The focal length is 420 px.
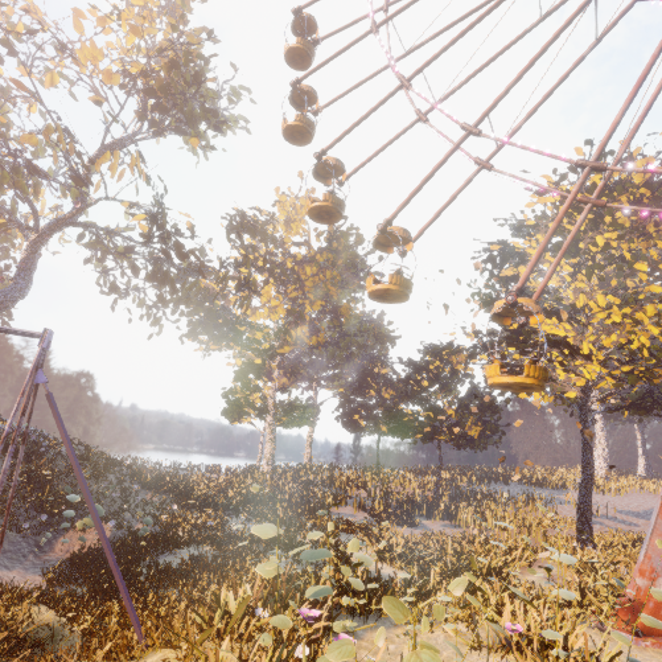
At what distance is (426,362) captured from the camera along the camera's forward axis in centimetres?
3198

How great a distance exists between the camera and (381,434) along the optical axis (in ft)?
151

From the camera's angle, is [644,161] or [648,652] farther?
[644,161]

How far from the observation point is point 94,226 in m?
26.1

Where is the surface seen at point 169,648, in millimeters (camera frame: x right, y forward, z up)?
(-2888, 7657, -5686)

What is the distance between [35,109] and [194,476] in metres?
30.9

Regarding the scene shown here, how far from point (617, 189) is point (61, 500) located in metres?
29.0

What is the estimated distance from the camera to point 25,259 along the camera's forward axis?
79.6 feet

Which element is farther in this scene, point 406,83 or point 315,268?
point 315,268

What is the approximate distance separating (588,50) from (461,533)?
22.2m

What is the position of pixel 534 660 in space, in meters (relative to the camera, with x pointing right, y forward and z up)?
(4.17, 8.72, -6.73)

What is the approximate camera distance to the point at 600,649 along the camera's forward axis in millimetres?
8876

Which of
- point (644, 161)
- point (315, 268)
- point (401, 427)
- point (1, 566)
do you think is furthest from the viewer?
point (315, 268)

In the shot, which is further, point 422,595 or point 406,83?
point 406,83

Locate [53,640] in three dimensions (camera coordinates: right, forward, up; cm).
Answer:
(-613, 943, -683)

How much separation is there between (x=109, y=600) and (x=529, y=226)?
24.6 meters

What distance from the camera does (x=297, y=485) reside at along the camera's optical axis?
1399 inches

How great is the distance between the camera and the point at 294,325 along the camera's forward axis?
40473 millimetres

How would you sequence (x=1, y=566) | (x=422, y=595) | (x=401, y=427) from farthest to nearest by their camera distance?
1. (x=401, y=427)
2. (x=1, y=566)
3. (x=422, y=595)

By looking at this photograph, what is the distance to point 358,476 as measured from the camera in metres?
42.8

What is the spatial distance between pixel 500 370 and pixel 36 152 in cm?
2873

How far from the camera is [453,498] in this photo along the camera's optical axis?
3188cm

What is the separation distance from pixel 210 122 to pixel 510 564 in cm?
3206
